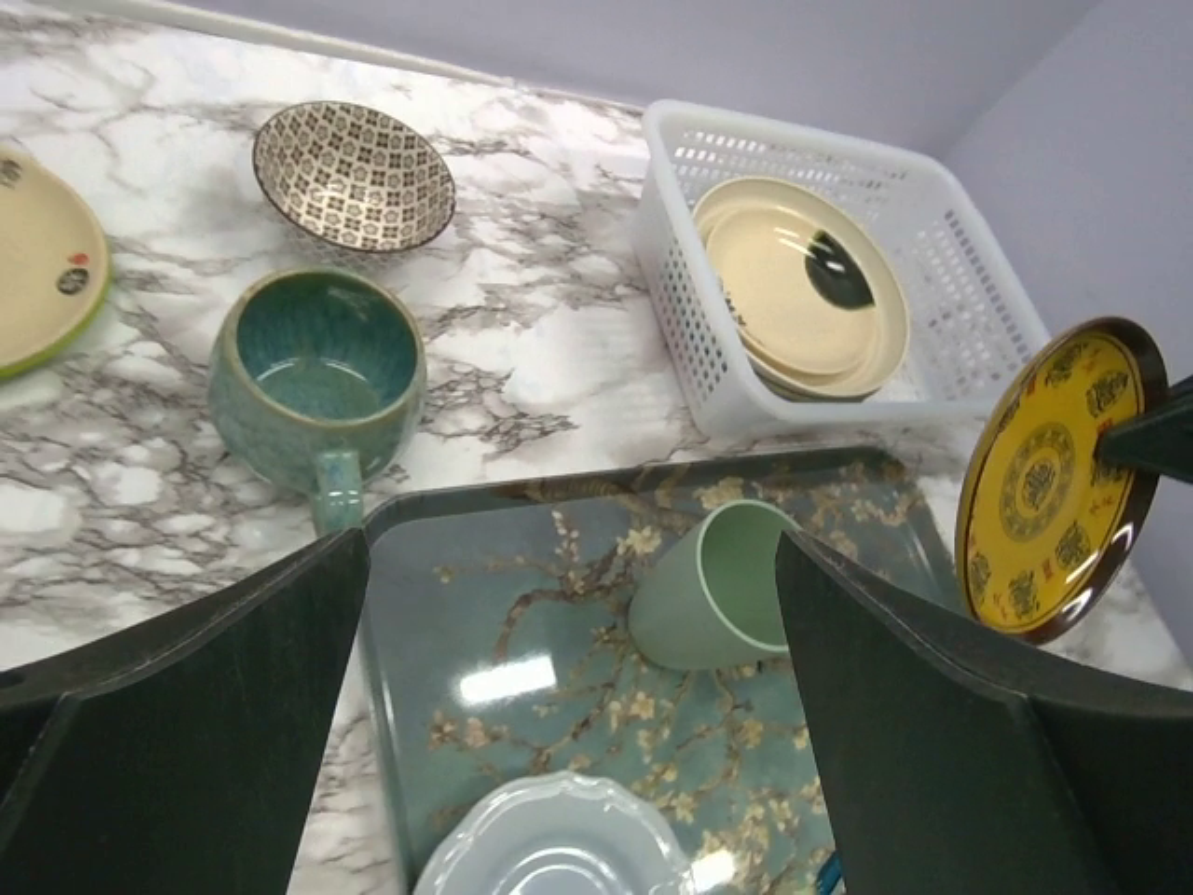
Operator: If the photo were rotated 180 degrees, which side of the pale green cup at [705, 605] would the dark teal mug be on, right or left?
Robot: right
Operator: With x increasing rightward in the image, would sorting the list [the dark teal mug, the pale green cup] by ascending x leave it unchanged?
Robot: yes
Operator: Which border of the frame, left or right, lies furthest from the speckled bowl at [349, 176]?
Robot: right
